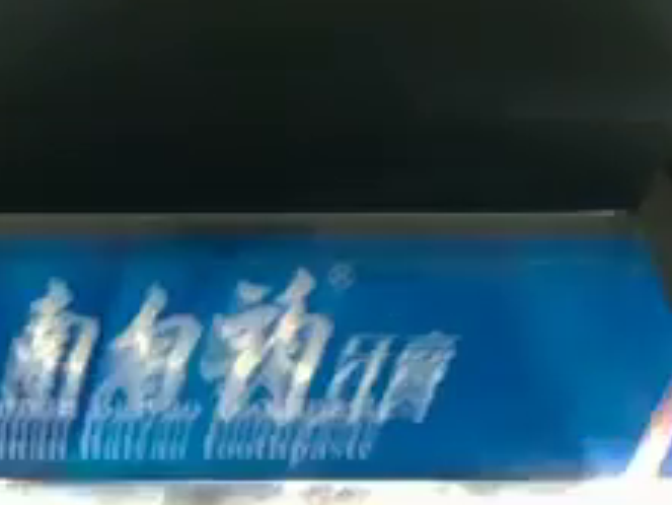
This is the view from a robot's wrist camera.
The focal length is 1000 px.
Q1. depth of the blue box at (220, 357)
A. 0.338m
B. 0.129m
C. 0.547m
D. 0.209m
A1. B

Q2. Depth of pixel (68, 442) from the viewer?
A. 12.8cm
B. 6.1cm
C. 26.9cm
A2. A

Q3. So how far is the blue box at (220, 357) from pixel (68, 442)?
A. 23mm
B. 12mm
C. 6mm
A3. A

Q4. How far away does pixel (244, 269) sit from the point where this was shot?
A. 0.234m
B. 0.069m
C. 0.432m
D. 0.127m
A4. D

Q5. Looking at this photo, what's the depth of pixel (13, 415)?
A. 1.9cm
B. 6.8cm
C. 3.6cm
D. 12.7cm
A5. D

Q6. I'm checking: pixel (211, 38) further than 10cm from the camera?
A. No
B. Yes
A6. B

